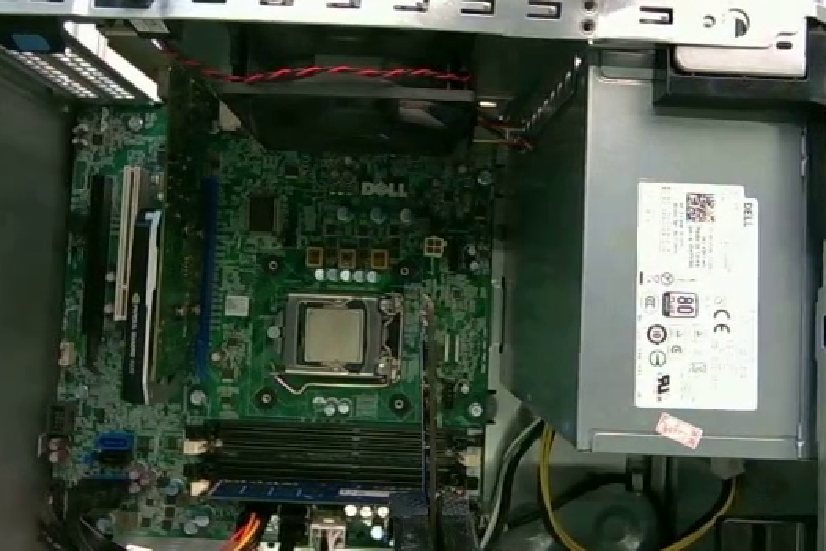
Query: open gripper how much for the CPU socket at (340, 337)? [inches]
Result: 2.6 inches
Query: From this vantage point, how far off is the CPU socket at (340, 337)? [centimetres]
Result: 34.8 centimetres
